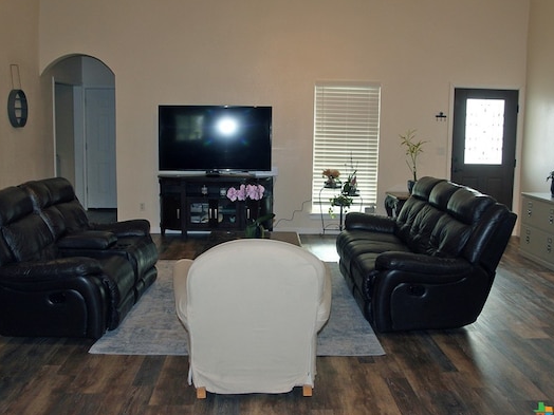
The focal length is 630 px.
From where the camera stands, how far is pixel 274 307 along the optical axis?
326 cm

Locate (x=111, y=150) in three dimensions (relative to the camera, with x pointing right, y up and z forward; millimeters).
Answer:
(-2923, 1009, 11116)

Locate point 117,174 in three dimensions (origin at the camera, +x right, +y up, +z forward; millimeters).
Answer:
(-2259, 466, 8934)

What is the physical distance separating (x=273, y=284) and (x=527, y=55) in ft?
23.2

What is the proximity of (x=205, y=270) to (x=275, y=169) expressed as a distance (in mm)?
5840

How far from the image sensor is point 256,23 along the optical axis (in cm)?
865

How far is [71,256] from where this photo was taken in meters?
5.16

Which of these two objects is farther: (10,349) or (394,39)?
(394,39)

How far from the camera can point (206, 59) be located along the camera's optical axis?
8.72m

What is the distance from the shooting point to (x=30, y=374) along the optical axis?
12.7 feet

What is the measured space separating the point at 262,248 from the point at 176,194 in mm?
5621

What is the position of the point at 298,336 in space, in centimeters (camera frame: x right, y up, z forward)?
(12, -69, 334)

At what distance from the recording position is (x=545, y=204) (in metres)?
6.96

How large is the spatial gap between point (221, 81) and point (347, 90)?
5.81 feet

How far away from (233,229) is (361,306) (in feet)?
12.9

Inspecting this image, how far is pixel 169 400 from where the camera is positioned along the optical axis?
11.5ft

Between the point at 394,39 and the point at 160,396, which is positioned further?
the point at 394,39

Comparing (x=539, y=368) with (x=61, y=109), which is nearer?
(x=539, y=368)

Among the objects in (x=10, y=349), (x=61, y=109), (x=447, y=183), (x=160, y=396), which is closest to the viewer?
(x=160, y=396)

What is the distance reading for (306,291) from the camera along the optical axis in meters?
3.23

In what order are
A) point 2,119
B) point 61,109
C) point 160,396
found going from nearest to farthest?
point 160,396 → point 2,119 → point 61,109

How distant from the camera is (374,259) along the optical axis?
493 centimetres

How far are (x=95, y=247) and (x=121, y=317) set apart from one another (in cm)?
77
